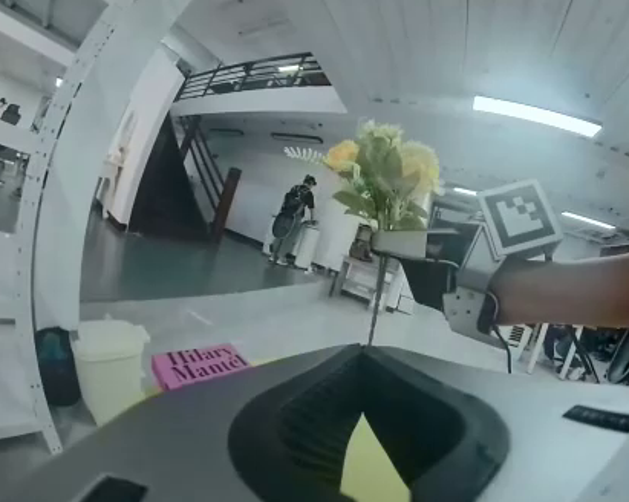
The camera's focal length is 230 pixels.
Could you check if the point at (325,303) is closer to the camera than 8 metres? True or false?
True
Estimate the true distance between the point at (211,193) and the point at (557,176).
About 6.1 metres
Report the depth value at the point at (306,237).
About 4.0 metres
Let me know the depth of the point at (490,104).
About 1.3 metres
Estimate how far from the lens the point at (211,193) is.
About 4.3 metres
